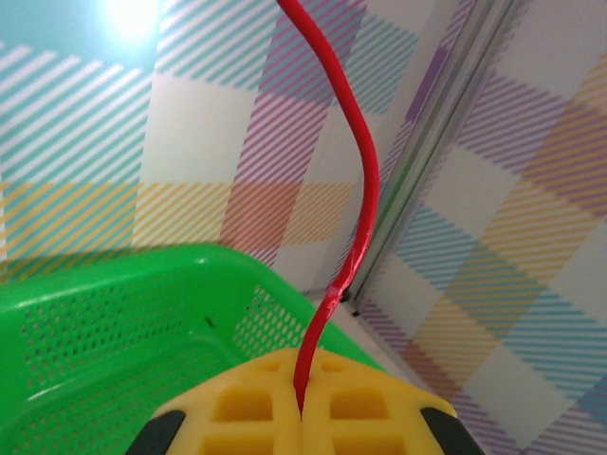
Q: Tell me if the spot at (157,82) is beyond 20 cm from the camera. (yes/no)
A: Yes.
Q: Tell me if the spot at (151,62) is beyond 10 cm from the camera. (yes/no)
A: Yes.
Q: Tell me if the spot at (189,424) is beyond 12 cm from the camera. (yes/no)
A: No.
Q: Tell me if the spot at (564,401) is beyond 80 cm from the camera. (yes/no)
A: No.
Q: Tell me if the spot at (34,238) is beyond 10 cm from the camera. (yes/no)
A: Yes.
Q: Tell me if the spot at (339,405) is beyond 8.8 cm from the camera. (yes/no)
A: No.
